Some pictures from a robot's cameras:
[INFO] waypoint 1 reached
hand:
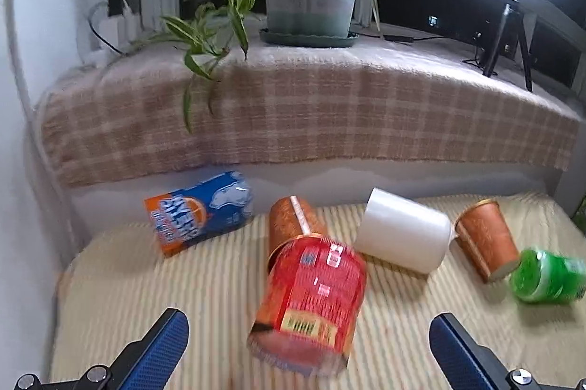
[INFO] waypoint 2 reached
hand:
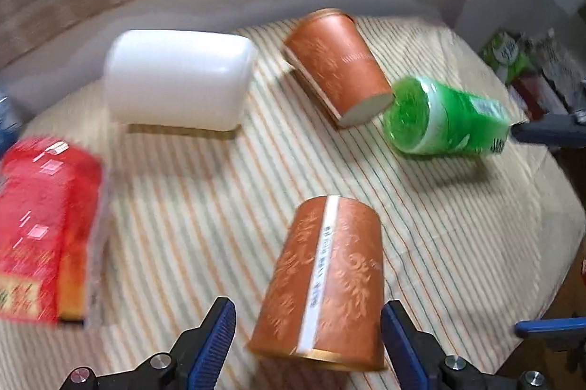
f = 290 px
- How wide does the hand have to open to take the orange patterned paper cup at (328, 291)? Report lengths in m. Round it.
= 0.06
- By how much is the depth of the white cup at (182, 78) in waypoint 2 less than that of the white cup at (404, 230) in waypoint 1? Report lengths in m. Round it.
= 0.14
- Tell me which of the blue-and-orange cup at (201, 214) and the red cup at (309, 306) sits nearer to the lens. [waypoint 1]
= red cup
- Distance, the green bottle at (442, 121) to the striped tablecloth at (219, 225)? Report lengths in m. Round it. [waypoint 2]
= 0.17
